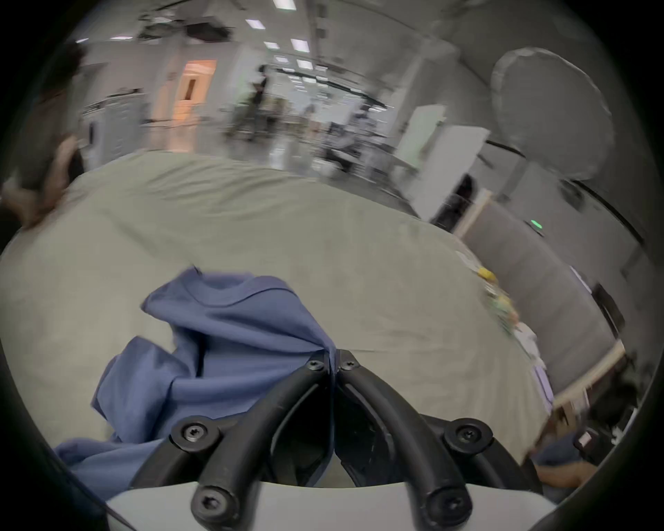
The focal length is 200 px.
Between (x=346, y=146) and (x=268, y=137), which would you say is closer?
(x=346, y=146)

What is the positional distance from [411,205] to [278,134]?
178.97 inches

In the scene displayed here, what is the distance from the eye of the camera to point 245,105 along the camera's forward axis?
3928 mm

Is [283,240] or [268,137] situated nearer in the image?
[283,240]

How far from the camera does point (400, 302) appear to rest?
16.36 inches

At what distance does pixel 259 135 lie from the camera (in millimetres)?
4377

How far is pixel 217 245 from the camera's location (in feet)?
1.071

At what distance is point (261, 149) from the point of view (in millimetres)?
3257

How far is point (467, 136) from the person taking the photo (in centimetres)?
202.1

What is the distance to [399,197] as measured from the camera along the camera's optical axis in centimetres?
382.7

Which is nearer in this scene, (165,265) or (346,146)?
(165,265)

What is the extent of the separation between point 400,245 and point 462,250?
0.660m

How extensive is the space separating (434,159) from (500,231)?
2.794m

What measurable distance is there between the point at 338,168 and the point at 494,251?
10.936 feet

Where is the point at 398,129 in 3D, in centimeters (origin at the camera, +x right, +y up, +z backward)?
(188.3, 389.2, -451.3)

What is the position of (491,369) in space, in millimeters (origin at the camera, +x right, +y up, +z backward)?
(409, -266, -350)

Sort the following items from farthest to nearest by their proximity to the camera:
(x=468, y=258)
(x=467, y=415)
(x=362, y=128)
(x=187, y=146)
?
1. (x=362, y=128)
2. (x=187, y=146)
3. (x=468, y=258)
4. (x=467, y=415)

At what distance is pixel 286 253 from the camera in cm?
38.9

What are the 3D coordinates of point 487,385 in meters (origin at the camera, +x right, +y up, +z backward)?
(0.362, -0.277, -0.307)

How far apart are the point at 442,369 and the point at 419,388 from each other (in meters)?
0.085

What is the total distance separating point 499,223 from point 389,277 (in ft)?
2.851

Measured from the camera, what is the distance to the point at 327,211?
2.091ft

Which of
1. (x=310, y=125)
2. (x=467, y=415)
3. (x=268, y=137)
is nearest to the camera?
(x=467, y=415)
